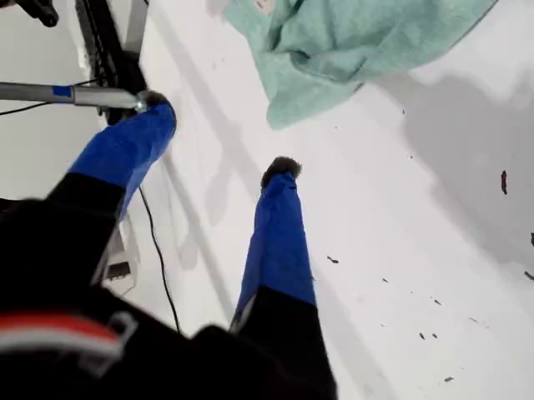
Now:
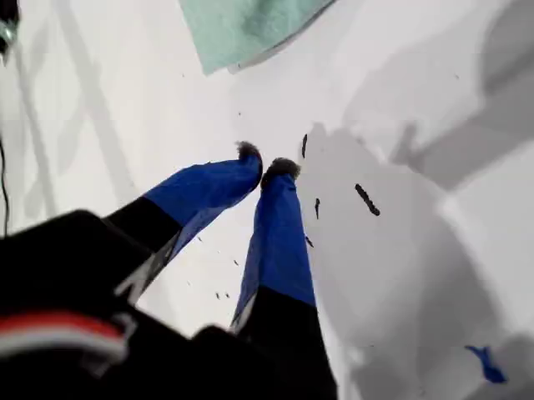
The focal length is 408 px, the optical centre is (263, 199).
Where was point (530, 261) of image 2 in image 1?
out of view
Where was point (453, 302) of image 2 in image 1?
out of view
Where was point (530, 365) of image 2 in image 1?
out of view
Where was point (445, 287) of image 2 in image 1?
out of view
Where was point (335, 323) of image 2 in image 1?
out of view
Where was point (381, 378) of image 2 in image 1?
out of view
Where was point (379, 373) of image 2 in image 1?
out of view
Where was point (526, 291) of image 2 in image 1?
out of view
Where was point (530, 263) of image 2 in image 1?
out of view
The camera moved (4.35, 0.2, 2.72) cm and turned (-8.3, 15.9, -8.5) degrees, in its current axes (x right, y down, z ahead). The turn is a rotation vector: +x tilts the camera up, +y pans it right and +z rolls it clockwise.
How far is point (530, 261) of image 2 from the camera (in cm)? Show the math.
In image 1: out of view, so can't triangulate
Estimated depth ≈ 12.2 cm
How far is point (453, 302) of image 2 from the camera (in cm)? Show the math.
In image 1: out of view, so can't triangulate
Estimated depth ≈ 13.9 cm
